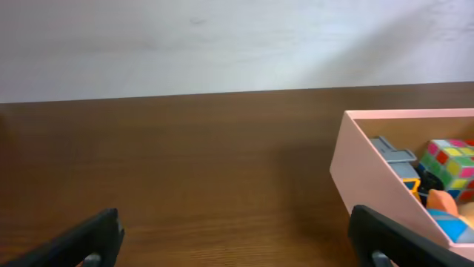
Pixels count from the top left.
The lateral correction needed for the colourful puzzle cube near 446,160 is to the right.
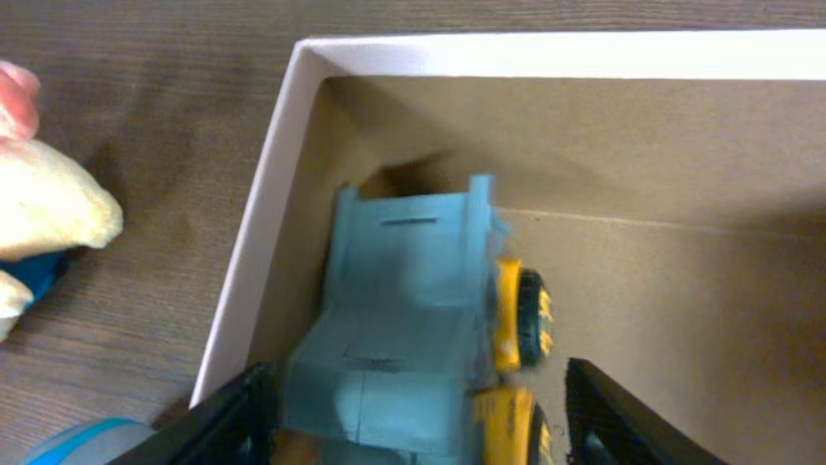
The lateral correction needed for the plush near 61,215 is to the left.
